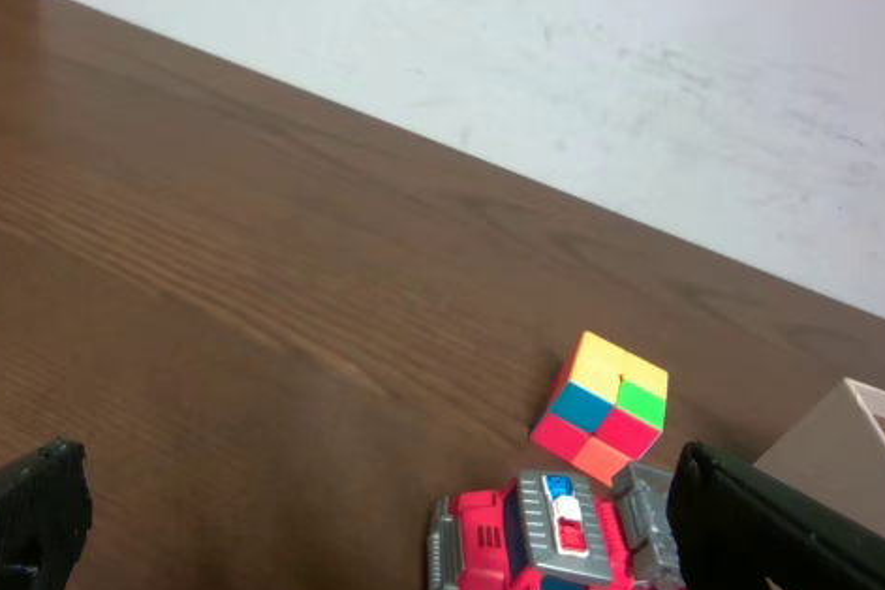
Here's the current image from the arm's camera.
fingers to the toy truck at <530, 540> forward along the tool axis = 73 mm.
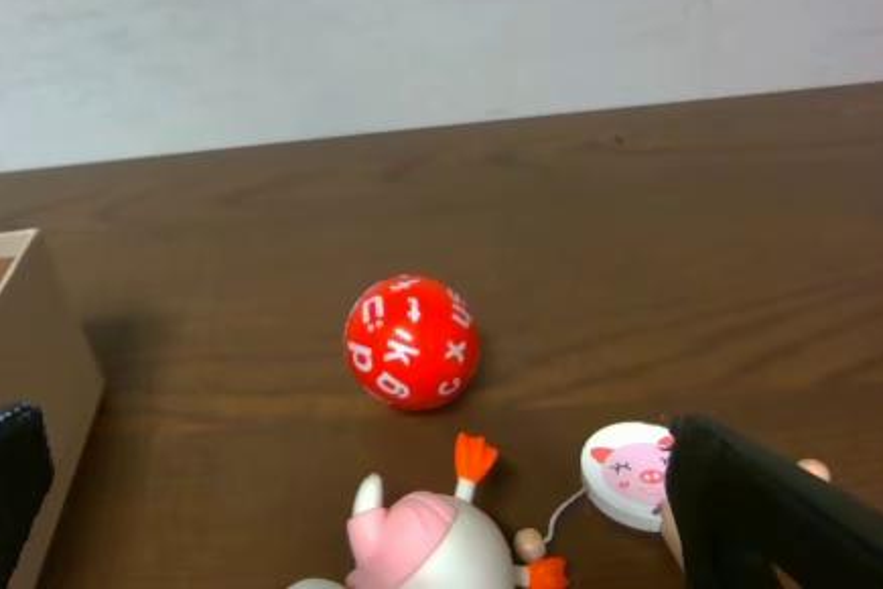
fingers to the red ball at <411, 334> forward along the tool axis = 166 mm.
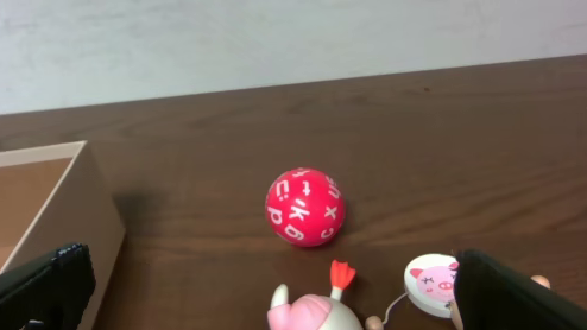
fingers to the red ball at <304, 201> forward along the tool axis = 167 mm.
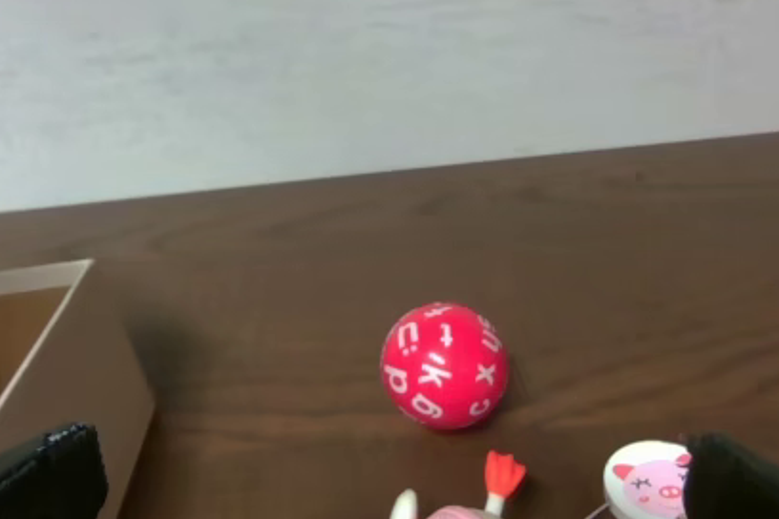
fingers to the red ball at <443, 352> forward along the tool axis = 168 mm.
